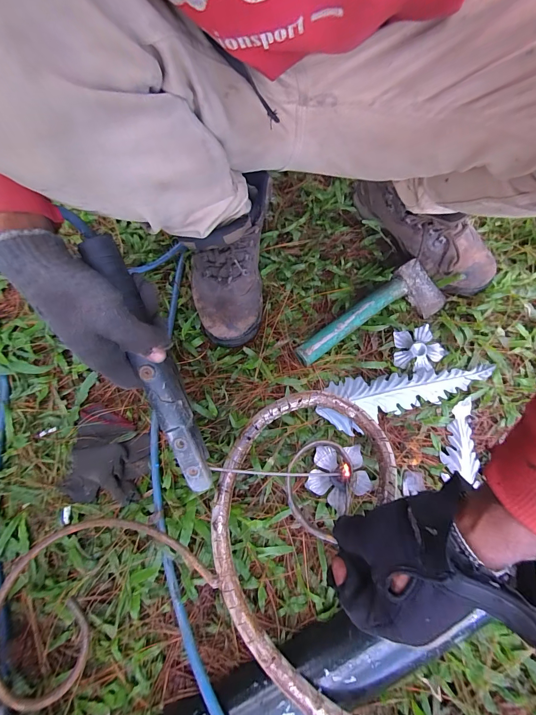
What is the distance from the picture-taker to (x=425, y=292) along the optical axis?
1.729 ft

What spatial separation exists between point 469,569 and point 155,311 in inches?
12.94

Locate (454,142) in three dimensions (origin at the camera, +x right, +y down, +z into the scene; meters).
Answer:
(0.158, -0.182, 0.275)

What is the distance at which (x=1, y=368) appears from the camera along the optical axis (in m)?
0.46

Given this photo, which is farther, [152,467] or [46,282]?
[152,467]

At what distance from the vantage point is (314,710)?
0.30 metres

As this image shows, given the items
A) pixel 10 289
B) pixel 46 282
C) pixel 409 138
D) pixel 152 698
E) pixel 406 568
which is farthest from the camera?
pixel 10 289

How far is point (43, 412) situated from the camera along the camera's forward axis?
1.549 ft

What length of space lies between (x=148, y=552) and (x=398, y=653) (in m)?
0.30

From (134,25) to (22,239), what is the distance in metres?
0.18

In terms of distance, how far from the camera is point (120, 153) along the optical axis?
8.38 inches

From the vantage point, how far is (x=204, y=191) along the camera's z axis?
1.040ft

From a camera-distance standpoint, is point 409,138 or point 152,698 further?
point 152,698

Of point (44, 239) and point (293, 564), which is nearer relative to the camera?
point (44, 239)

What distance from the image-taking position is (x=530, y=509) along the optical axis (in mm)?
179

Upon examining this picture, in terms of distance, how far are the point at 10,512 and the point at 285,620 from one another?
1.241 ft

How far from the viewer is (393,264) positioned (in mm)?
568

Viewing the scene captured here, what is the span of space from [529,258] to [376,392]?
1.199 feet

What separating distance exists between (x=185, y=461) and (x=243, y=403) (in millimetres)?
143

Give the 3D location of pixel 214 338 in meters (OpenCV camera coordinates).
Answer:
(-0.082, -0.029, 0.497)

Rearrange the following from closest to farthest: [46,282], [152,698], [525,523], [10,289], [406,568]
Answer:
[525,523] < [406,568] < [46,282] < [152,698] < [10,289]

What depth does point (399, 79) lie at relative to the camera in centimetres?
27.8

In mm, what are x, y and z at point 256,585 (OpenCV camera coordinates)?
(-14, 281, 401)
